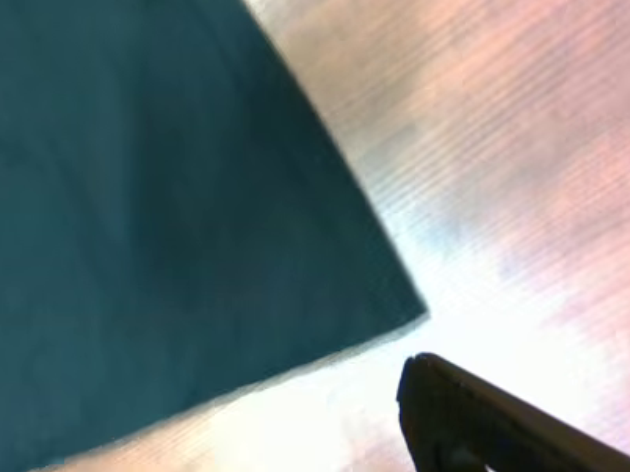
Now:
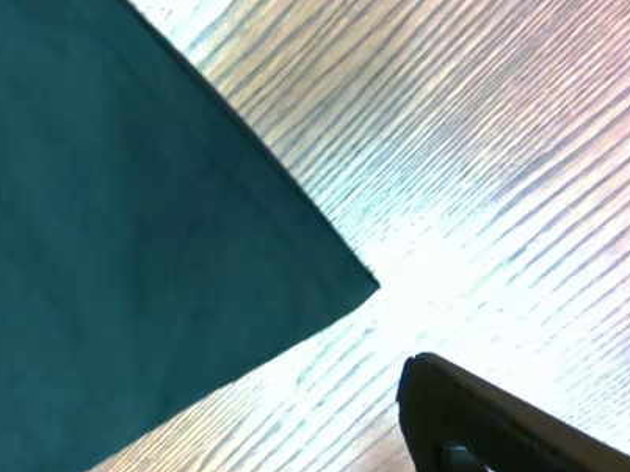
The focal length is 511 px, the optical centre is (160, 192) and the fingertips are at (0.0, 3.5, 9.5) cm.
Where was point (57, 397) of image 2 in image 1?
[83, 371]
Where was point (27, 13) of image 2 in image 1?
out of view
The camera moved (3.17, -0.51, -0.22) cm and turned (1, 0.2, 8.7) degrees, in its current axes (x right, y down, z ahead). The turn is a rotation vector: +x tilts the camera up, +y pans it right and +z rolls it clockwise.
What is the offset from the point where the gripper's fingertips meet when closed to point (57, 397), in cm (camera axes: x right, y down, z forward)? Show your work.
In image 1: (83, 371)
Lens distortion: small
Corrected for the turn = (83, 371) rotated by (-1, -0.2, -8.7) degrees = (110, 391)
Disparity in x = 110 - 57 = 53 px
Pixels from centre = 110 - 160 = -50 px
Depth = (focal length * move right - pixels from centre * move ahead) / disparity = (511 * 3.17 - (-50) * (-0.22)) / 53 = (1619.87 - 11) / 53 = 1608.87 / 53 = 30.4 cm
Right of the camera = (x - centre x) * depth / focal length = (57 - 160) * 30.4 / 511 = -6.1 cm
Down from the camera = (y - centre y) * depth / focal length = (397 - 192) * 30.4 / 511 = 12.2 cm
From the fingertips = (right, down, depth) - fingertips = (-6.1, 12.2, 30.4) - (0.0, 3.5, 9.5) = (-6.1, 8.7, 20.9) cm
Between the fingers? no
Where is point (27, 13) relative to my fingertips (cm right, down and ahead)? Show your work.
In image 1: out of view, so can't triangulate
Depth by eye ~ 22.8 cm
Right of the camera = (x - centre x) * depth / focal length = (27 - 160) * 22.8 / 511 = -5.9 cm
Down from the camera = (y - centre y) * depth / focal length = (13 - 192) * 22.8 / 511 = -8.0 cm
From the fingertips = (right, down, depth) - fingertips = (-5.9, -8.0, 22.8) - (0.0, 3.5, 9.5) = (-5.9, -11.5, 13.3) cm
Between the fingers? no
